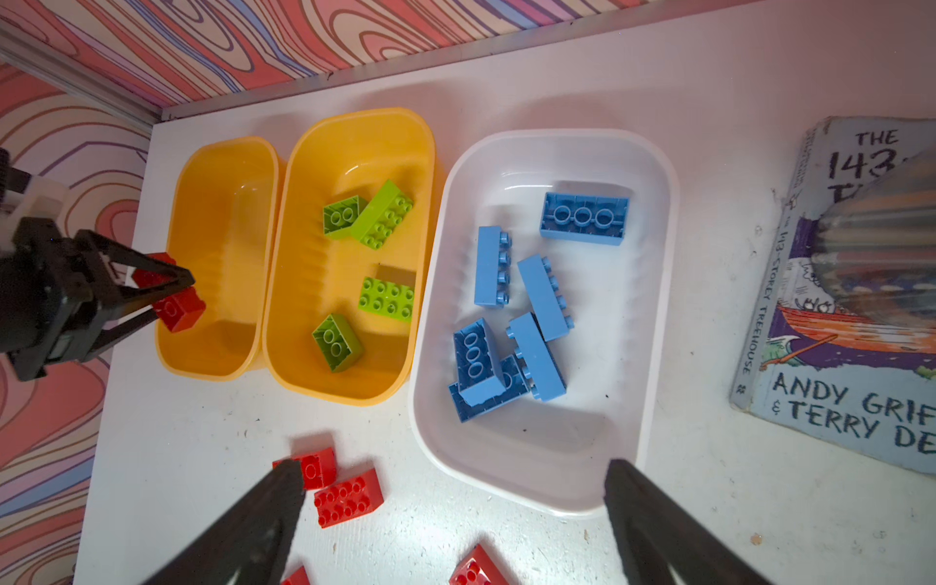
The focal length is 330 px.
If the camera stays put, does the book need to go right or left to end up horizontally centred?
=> left
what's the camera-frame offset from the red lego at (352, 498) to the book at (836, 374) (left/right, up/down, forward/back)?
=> right: 33.3 cm / up: 13.8 cm / back: 11.2 cm
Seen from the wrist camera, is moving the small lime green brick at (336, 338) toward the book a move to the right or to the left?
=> right
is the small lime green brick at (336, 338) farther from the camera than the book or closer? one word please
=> farther
